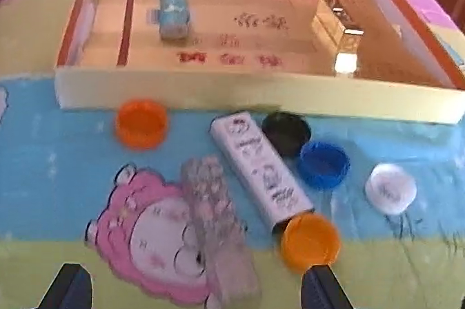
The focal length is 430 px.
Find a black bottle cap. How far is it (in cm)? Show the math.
Position in the image: (285, 129)
Endpoints: (273, 112), (300, 148)
Size in pixels = √((300 − 273)² + (148 − 112)²) = 45 px
Real size ≈ 2.8 cm
Depth = focal length × real size / size in pixels = 430 × 2.8 / 45 = 26.8 cm
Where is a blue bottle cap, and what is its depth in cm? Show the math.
Position in the image: (323, 164)
Endpoints: (298, 159), (348, 171)
Size in pixels = √((348 − 298)² + (171 − 159)²) = 51 px
Real size ≈ 3.1 cm
Depth = focal length × real size / size in pixels = 430 × 3.1 / 51 = 26.1 cm
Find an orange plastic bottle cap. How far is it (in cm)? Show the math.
Position in the image: (139, 120)
Endpoints: (114, 125), (167, 125)
Size in pixels = 167 − 114 = 53 px
Real size ≈ 3.2 cm
Depth = focal length × real size / size in pixels = 430 × 3.2 / 53 = 26.0 cm
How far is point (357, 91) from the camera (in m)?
0.264
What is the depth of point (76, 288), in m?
0.104
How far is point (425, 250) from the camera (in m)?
0.217
